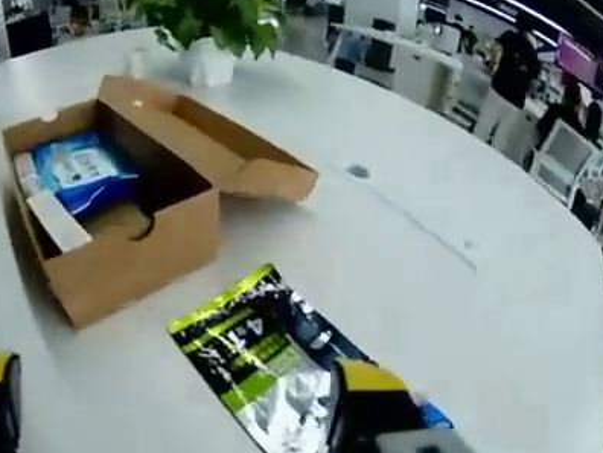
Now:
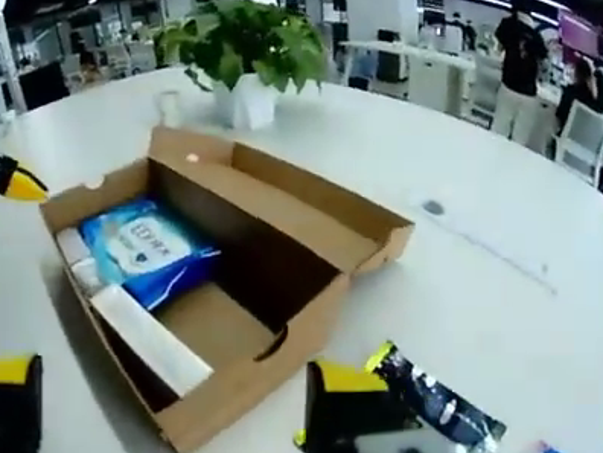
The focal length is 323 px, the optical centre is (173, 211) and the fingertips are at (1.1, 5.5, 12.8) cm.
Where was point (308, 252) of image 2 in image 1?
[193, 172]
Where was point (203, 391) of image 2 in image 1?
[82, 252]
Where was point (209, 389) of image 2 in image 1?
[88, 253]
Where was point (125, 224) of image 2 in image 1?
[71, 153]
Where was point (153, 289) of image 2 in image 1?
[78, 198]
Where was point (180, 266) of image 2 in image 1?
[103, 183]
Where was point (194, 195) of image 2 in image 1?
[125, 130]
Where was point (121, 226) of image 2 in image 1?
[68, 154]
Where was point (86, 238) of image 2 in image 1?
[36, 161]
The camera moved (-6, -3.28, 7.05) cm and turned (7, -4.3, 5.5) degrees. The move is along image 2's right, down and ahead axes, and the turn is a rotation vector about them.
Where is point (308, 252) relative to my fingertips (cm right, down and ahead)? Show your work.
Match in image 1: (193, 172)
Lens distortion: too large to triangulate
Depth ≈ 21.7 cm
Right of the camera ≈ 9.7 cm
Down from the camera ≈ 2.9 cm
Offset = (right, down, depth) − fingertips = (9.7, 2.9, 21.7) − (1.1, 5.5, 12.8) = (8.6, -2.6, 8.9) cm
Would closing now pinch that exact spot? no
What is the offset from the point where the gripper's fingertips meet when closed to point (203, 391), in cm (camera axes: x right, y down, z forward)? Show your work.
Match in image 1: (82, 252)
Lens distortion: too large to triangulate
Depth ≈ 14.5 cm
Right of the camera ≈ 1.5 cm
Down from the camera ≈ 9.1 cm
Offset = (right, down, depth) − fingertips = (1.5, 9.1, 14.5) − (1.1, 5.5, 12.8) = (0.4, 3.6, 1.7) cm
Would closing now pinch that exact spot? no
